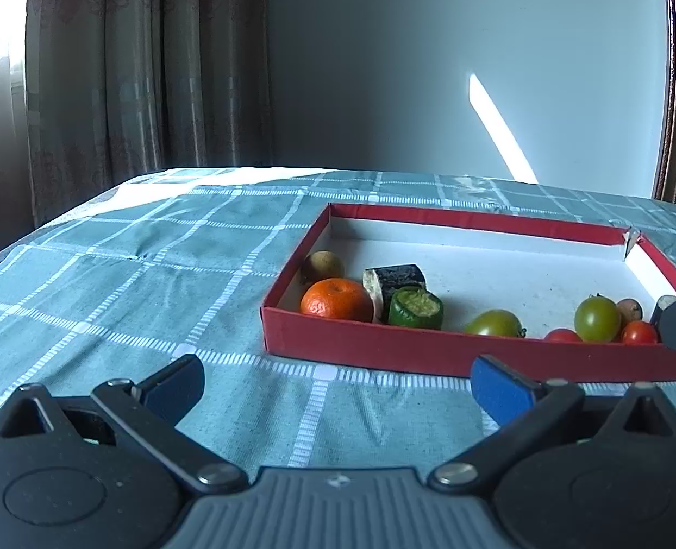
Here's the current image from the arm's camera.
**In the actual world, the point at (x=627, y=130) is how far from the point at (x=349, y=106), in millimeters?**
836 millimeters

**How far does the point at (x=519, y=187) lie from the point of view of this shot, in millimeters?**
590 millimeters

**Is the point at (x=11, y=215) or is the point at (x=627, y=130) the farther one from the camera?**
the point at (x=627, y=130)

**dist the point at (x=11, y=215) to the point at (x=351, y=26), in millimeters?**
1051 millimeters

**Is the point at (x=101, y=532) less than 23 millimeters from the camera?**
no

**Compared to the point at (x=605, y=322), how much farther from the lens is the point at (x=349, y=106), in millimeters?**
959 millimeters

